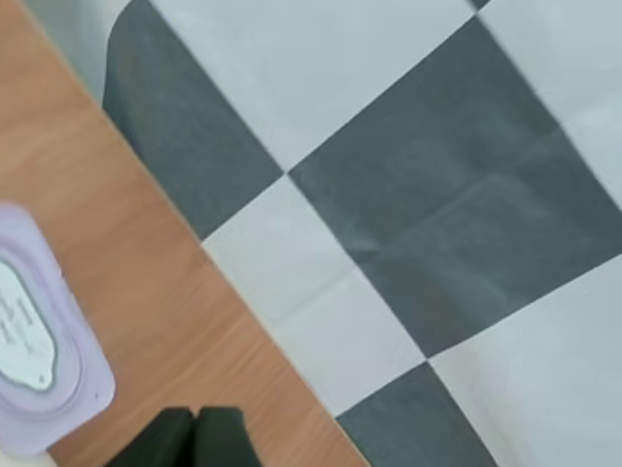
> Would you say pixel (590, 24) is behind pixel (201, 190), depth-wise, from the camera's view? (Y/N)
N
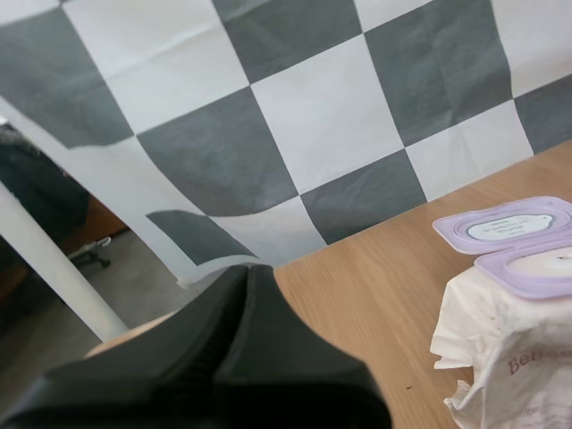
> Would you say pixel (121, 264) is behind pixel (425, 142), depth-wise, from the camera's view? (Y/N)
Y
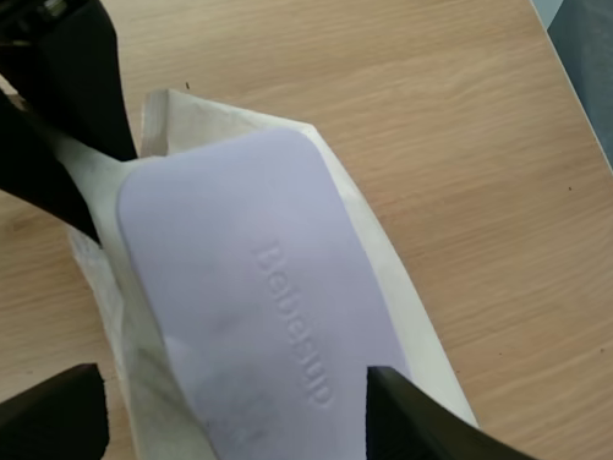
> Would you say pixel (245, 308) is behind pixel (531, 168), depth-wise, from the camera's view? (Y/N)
N
